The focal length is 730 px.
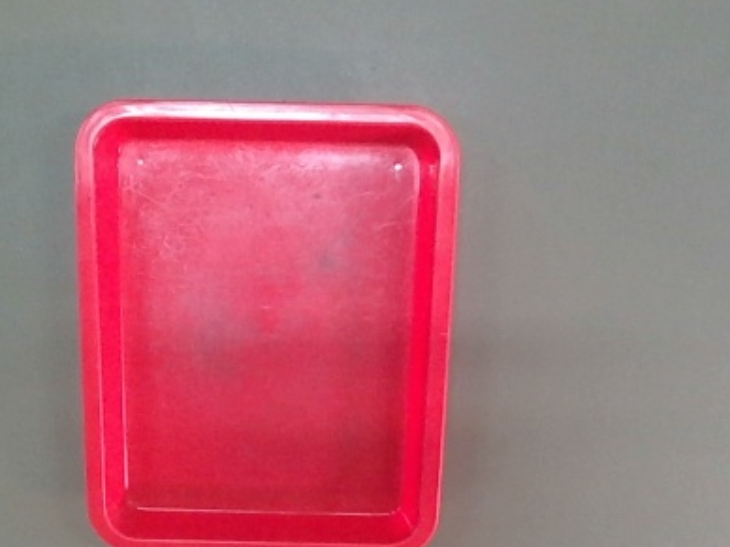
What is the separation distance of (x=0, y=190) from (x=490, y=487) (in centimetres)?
43.7

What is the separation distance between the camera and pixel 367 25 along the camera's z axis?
0.532m

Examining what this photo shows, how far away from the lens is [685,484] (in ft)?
1.914

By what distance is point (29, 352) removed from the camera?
0.535 meters

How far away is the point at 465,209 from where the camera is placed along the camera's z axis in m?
0.549

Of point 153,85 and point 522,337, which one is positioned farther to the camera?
point 522,337

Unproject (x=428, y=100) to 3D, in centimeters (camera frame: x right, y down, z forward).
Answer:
(4.4, -12.3, 54.0)

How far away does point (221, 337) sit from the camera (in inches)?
21.38

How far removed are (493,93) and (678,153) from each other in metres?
0.142

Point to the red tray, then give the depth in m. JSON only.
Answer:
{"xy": [266, 328], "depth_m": 0.545}

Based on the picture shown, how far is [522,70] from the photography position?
0.543 metres

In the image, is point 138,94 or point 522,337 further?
point 522,337

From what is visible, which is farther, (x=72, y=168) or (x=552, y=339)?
(x=552, y=339)

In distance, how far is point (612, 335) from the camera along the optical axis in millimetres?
567

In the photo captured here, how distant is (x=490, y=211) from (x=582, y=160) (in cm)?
7.5

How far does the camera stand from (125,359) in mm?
538

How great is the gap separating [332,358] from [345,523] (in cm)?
13.2

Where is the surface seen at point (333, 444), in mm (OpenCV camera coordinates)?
(-24, 133, 557)
